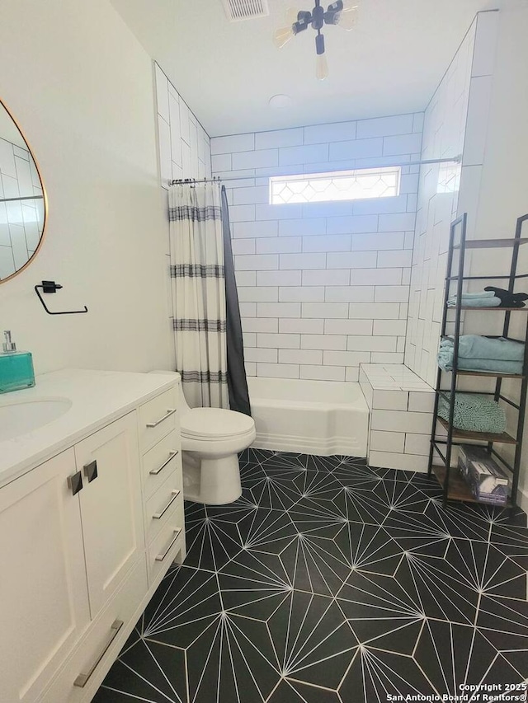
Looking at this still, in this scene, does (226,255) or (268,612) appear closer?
(268,612)

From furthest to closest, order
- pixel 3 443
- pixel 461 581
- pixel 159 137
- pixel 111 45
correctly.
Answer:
pixel 159 137 > pixel 111 45 > pixel 461 581 > pixel 3 443

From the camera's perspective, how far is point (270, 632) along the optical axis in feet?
3.58

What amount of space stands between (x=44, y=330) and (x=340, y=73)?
233 cm

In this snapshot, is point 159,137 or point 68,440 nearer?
point 68,440

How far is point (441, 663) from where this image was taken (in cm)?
100

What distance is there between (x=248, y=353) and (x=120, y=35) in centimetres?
228

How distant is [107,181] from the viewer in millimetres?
1573

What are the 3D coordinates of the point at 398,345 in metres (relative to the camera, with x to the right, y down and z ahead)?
(1.19, -0.05, 2.72)

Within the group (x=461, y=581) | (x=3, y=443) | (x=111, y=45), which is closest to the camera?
(x=3, y=443)

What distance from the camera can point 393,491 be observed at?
1885 millimetres

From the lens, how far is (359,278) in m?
2.72

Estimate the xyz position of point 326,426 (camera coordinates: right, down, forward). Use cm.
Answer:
(46, 55, 227)

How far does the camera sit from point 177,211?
6.88ft

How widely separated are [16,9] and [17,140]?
46 cm

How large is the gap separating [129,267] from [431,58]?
2.23m

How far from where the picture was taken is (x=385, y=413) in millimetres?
2090

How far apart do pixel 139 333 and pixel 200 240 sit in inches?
30.4

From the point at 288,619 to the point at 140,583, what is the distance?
554 millimetres

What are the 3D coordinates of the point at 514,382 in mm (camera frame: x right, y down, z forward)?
(1454, 182, 1786)

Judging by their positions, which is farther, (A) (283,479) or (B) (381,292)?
(B) (381,292)

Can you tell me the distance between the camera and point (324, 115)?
2.46 meters

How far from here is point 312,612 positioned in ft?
3.81
